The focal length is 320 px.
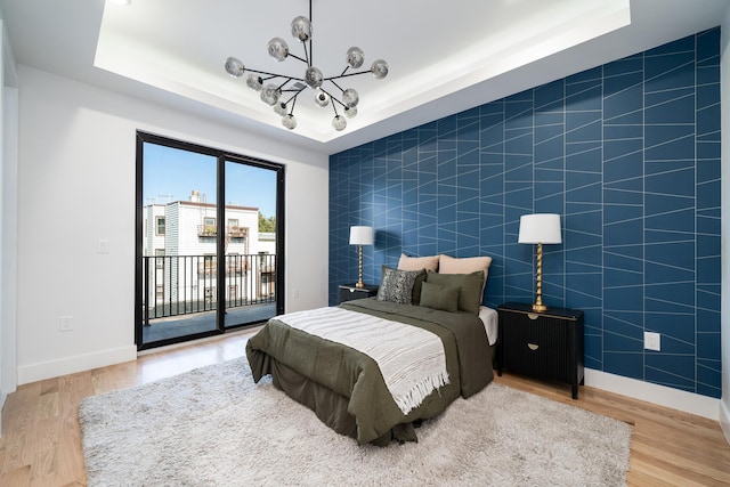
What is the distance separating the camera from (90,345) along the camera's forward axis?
10.0 feet

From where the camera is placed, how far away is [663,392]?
7.86 ft

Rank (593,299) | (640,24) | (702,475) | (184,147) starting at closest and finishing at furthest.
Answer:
(702,475)
(640,24)
(593,299)
(184,147)

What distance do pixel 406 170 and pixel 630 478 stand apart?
3.41 metres

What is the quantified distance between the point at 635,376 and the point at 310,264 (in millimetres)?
3969

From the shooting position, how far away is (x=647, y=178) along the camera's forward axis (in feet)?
8.21

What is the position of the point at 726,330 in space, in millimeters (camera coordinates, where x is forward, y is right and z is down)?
(2092, 2334, 560)

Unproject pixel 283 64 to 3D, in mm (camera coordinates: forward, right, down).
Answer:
(3191, -804, -1766)

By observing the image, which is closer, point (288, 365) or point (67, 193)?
point (288, 365)

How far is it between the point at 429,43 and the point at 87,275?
3827mm

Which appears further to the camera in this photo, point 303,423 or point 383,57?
point 383,57

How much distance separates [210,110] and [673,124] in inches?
166

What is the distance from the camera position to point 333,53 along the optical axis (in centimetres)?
304

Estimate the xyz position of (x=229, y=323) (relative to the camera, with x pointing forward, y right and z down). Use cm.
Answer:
(468, -195, 115)

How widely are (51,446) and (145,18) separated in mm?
3031

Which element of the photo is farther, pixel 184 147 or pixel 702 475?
pixel 184 147

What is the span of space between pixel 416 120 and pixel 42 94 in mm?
3586

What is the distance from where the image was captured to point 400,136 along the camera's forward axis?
4258mm

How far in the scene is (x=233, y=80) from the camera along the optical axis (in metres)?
3.54

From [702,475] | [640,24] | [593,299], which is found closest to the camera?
[702,475]

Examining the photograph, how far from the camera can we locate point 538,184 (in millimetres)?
3047

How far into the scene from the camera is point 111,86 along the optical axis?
10.1ft

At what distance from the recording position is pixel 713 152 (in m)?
2.25
